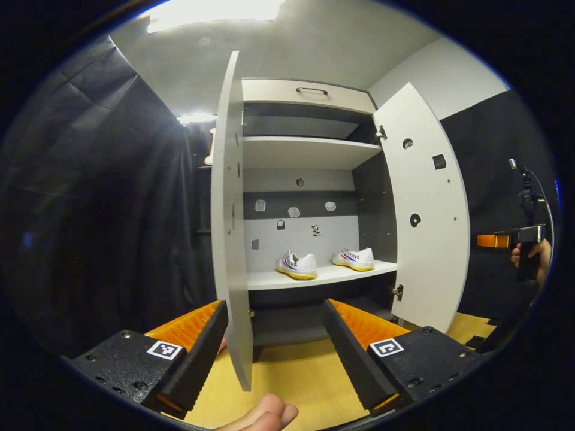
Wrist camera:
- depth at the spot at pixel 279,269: 58.0 centimetres
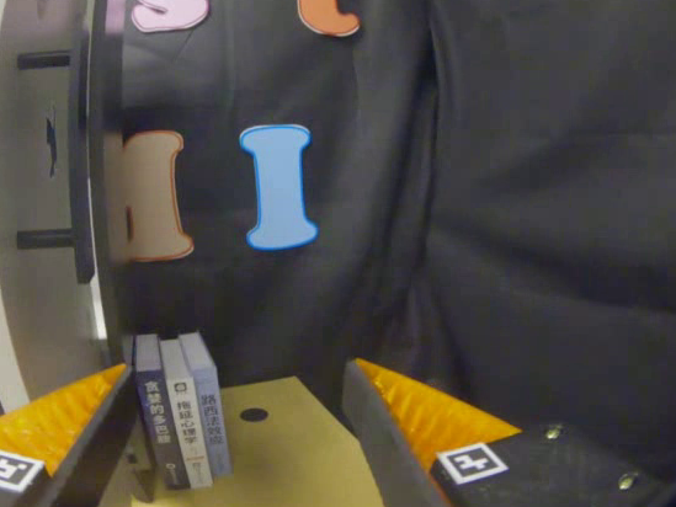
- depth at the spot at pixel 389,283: 105.0 centimetres
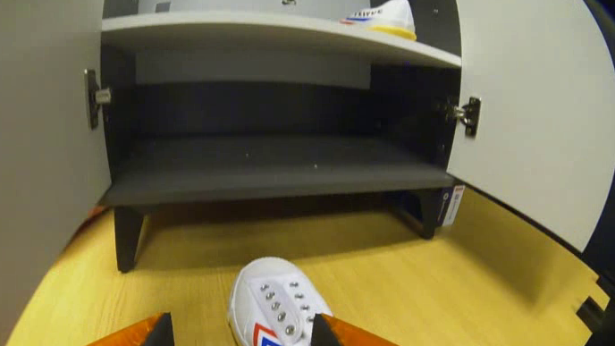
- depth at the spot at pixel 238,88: 48.4 centimetres
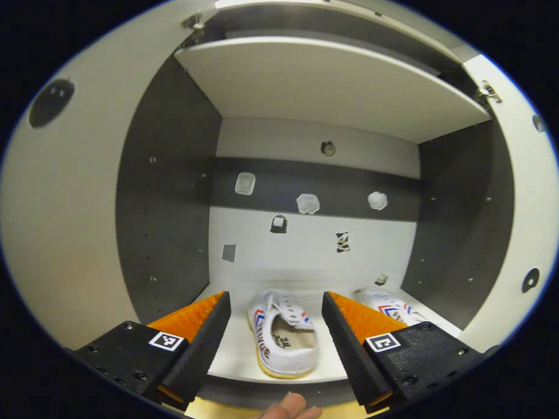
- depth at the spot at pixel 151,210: 17.9 centimetres
